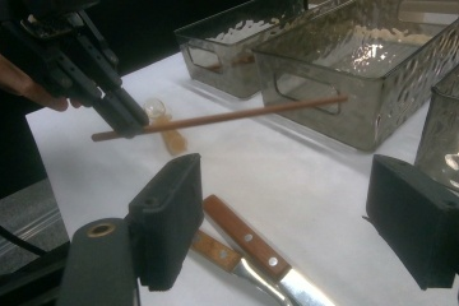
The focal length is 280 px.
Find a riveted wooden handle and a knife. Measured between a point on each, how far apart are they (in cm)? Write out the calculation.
Riveted wooden handle: pixel (268, 260), depth ≈ 17.8 cm
Knife: pixel (302, 291), depth ≈ 16.6 cm
Offset in the image plane ≈ 2.5 cm
Depth offset = 17.8 - 16.6 = 1.2 cm
Total distance = sqrt(offset in the image plane^2 + depth offset^2) = sqrt(2.5^2 + 1.2^2) = 2.8 cm
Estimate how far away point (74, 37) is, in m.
0.230
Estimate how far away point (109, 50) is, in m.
0.257
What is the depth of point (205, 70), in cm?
40.8
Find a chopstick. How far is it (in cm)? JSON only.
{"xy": [209, 119], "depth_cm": 22.9}
